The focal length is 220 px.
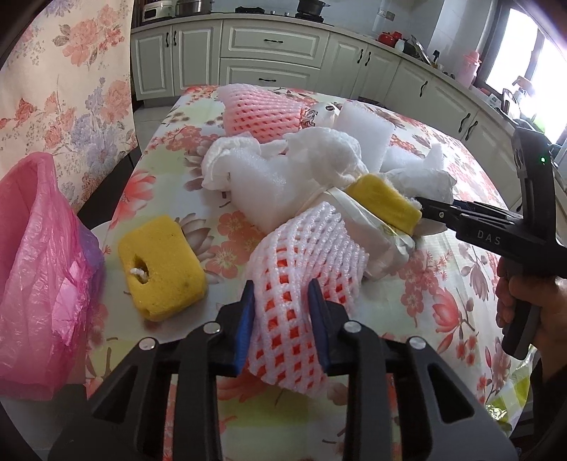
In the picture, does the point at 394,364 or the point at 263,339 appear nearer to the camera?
the point at 394,364

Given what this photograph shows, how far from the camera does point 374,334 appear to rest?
7.1 cm

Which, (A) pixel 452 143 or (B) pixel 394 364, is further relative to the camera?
(A) pixel 452 143

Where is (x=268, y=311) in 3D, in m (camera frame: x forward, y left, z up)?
(0.100, 0.007, -0.038)

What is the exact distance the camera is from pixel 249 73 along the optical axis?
1269 mm

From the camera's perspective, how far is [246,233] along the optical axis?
183mm

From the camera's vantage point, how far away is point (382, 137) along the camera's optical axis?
0.632 ft

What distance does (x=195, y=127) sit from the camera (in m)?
0.261

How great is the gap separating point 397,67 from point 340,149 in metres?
1.781

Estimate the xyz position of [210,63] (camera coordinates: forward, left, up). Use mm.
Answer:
(1167, 517, 1228)

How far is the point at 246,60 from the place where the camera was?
3.875ft

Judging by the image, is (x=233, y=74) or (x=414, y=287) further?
(x=233, y=74)

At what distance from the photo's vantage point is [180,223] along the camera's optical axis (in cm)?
17.8

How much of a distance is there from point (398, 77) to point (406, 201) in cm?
171.8

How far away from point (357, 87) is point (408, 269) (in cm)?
170.1

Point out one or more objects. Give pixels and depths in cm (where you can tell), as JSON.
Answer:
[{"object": "pink bag", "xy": [39, 270]}, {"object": "pink-and-white foam fruit net", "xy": [305, 255]}, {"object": "yellow sponge", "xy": [385, 204], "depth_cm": 15.3}]

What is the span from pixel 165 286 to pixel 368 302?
0.502 ft

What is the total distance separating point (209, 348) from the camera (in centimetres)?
6.8
